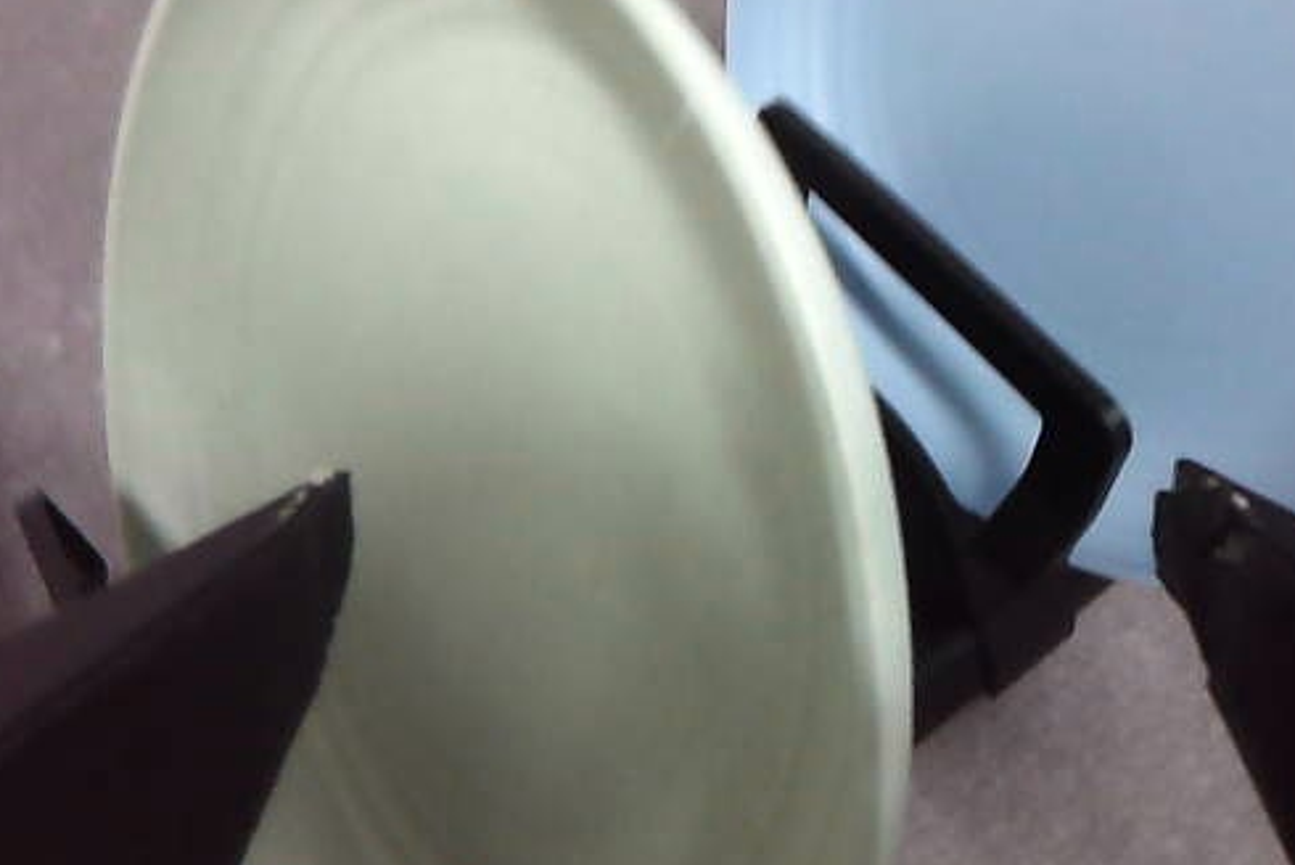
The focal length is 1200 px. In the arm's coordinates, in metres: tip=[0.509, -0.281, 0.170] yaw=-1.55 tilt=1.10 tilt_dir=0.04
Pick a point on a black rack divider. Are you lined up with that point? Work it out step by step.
Black rack divider: pixel (1079, 443)
Where the gripper would land if lowered vertically: (768, 582)
Error right in the picture ~ 0.055 m
Error up in the picture ~ 0.056 m
Picture right, in the arm's axes = (cos(yaw), sin(yaw)) = (cos(-1.55), sin(-1.55)) = (0.021, -1.000)
Picture up, in the arm's axes = (-sin(yaw), cos(yaw)) = (1.000, 0.021)
Move = error right * picture right + error up * picture up = 0.055 * (0.021, -1.000) + 0.056 * (1.000, 0.021) = (0.057, -0.054) m
Goal = tip + move = (0.509, -0.281) + (0.057, -0.054) = (0.566, -0.335) m
Length of the move = sqrt(0.057**2 + (-0.054)**2) = 0.079 m
Lined up (within 0.02 m)? 0.079 >= 0.02, so no
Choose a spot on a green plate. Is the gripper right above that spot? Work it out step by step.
Green plate: pixel (477, 421)
Where the gripper would land if lowered vertically: (768, 582)
Error right in the picture ~ -0.048 m
Error up in the picture ~ 0.043 m
Picture right, in the arm's axes = (cos(yaw), sin(yaw)) = (cos(-1.55), sin(-1.55)) = (0.021, -1.000)
Picture up, in the arm's axes = (-sin(yaw), cos(yaw)) = (1.000, 0.021)
Move = error right * picture right + error up * picture up = -0.048 * (0.021, -1.000) + 0.043 * (1.000, 0.021) = (0.042, 0.049) m
Goal = tip + move = (0.509, -0.281) + (0.042, 0.049) = (0.551, -0.232) m
Length of the move = sqrt(0.042**2 + 0.049**2) = 0.065 m
Lined up (within 0.02 m)? 0.065 >= 0.02, so no
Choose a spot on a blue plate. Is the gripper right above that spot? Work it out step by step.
Blue plate: pixel (1193, 75)
Where the gripper would land if lowered vertically: (768, 582)
Error right in the picture ~ 0.083 m
Error up in the picture ~ 0.116 m
Picture right, in the arm's axes = (cos(yaw), sin(yaw)) = (cos(-1.55), sin(-1.55)) = (0.021, -1.000)
Picture up, in the arm's axes = (-sin(yaw), cos(yaw)) = (1.000, 0.021)
Move = error right * picture right + error up * picture up = 0.083 * (0.021, -1.000) + 0.116 * (1.000, 0.021) = (0.118, -0.081) m
Goal = tip + move = (0.509, -0.281) + (0.118, -0.081) = (0.627, -0.362) m
Length of the move = sqrt(0.118**2 + (-0.081)**2) = 0.143 m
Lined up (within 0.02 m)? 0.143 >= 0.02, so no
